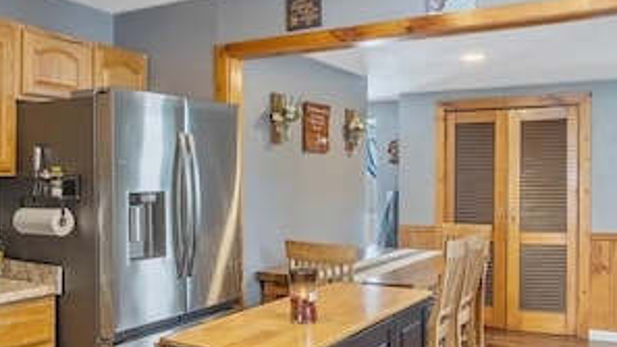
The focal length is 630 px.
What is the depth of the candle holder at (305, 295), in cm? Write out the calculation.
Edge pixels: (305, 267), (304, 323)
True size ≈ 18.6 cm
Apparent size = √((305 − 304)² + (323 − 267)²) = 56 px
Distance from the camera = focal length × true size ÷ apparent size = 630 × 18.6 ÷ 56 = 209.2 cm
